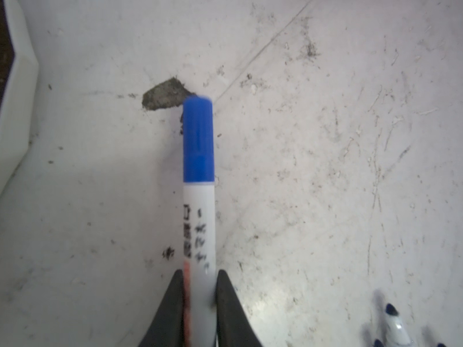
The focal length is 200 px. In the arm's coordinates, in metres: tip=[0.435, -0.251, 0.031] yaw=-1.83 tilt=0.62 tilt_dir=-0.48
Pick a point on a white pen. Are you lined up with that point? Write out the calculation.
White pen: pixel (198, 194)
Spot straight below the gripper: (203, 281)
Gap right in the picture: about -0.004 m
Gap up in the picture: about 0.039 m
Picture right, in the arm's axes = (cos(yaw), sin(yaw)) = (cos(-1.83), sin(-1.83)) = (-0.256, -0.967)
Picture up, in the arm's axes = (-sin(yaw), cos(yaw)) = (0.967, -0.256)
Move = gap right * picture right + gap up * picture up = -0.004 * (-0.256, -0.967) + 0.039 * (0.967, -0.256) = (0.039, -0.006) m
Target = tip + move = (0.435, -0.251) + (0.039, -0.006) = (0.474, -0.257) m
Length of the move = sqrt(0.039^2 + (-0.006)^2) = 0.039 m
Lined up (within 0.02 m)? 0.039 >= 0.02, so no
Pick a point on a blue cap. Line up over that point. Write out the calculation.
Blue cap: pixel (198, 165)
Spot straight below the gripper: (203, 281)
Gap right in the picture: about -0.004 m
Gap up in the picture: about 0.051 m
Picture right, in the arm's axes = (cos(yaw), sin(yaw)) = (cos(-1.83), sin(-1.83)) = (-0.256, -0.967)
Picture up, in the arm's axes = (-sin(yaw), cos(yaw)) = (0.967, -0.256)
Move = gap right * picture right + gap up * picture up = -0.004 * (-0.256, -0.967) + 0.051 * (0.967, -0.256) = (0.050, -0.009) m
Target = tip + move = (0.435, -0.251) + (0.050, -0.009) = (0.485, -0.260) m
Length of the move = sqrt(0.050^2 + (-0.009)^2) = 0.051 m
Lined up already (within 0.02 m)? 0.051 >= 0.02, so no
